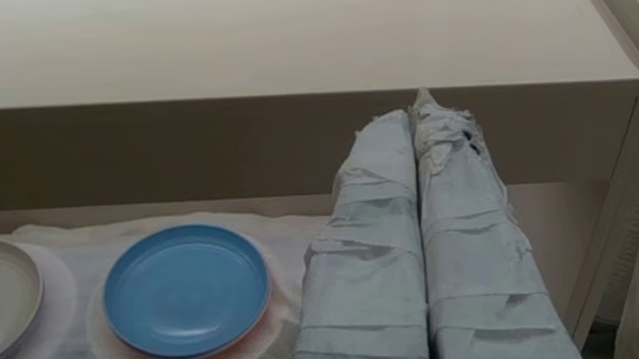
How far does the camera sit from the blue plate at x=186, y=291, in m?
0.862 m

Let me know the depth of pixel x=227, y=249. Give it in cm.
89.9 cm

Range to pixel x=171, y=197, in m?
0.517 m

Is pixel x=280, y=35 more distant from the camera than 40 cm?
yes

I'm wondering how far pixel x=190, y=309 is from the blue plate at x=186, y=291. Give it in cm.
2.9 cm

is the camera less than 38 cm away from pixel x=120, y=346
no

